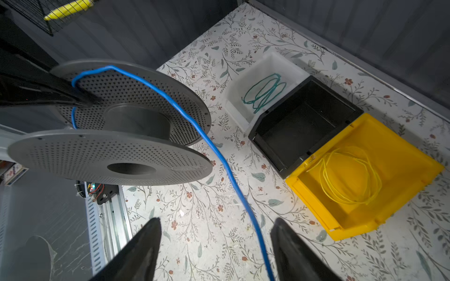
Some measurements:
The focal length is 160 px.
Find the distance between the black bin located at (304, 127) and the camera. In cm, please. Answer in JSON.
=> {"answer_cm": 38.0}
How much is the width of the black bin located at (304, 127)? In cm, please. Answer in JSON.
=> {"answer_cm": 12.0}
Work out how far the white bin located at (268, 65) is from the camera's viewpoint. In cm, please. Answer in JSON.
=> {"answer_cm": 41.6}
